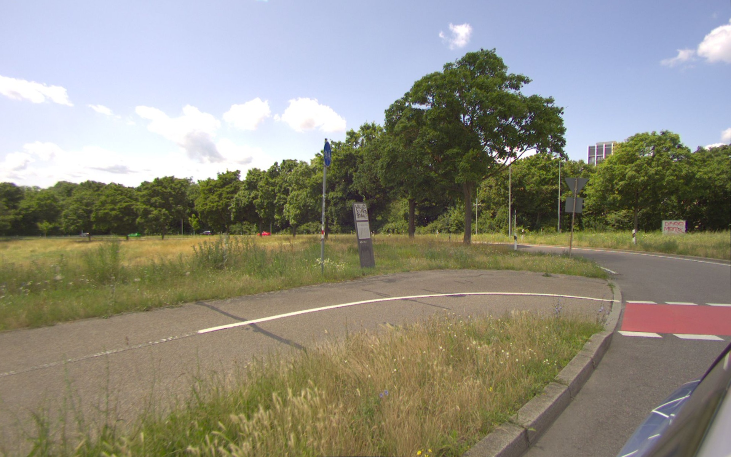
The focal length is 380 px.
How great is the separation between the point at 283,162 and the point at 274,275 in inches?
2310

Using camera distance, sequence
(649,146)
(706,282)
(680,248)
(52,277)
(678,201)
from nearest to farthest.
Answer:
(52,277)
(706,282)
(680,248)
(649,146)
(678,201)

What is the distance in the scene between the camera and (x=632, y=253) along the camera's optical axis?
70.7ft

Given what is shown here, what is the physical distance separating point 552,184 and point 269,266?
5098 cm

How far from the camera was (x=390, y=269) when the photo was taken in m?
11.4

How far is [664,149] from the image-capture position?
44.9 m

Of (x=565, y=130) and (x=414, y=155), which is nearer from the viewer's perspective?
(x=414, y=155)

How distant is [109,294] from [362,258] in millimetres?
6536

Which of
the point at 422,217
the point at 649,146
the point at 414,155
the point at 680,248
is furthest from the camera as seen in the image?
the point at 422,217

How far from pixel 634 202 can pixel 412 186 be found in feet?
130

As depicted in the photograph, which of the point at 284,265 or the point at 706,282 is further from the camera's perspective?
the point at 706,282

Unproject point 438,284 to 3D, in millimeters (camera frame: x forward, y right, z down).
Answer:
(8833, 1805, 1363)

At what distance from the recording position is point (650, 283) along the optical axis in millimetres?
10413

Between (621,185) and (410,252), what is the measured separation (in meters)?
43.1

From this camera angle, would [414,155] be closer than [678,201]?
Yes

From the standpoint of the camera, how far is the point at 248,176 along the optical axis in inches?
2791

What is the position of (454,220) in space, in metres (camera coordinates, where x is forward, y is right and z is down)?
(64.98, 16.13, -0.66)

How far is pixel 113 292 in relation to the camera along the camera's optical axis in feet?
19.3

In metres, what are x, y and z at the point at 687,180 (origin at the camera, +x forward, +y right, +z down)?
(42.89, 37.11, -4.73)

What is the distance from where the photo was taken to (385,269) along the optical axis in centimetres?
1099

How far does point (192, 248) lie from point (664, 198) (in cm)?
5847

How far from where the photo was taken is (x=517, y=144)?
63.5ft

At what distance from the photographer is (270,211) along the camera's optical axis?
69501 mm
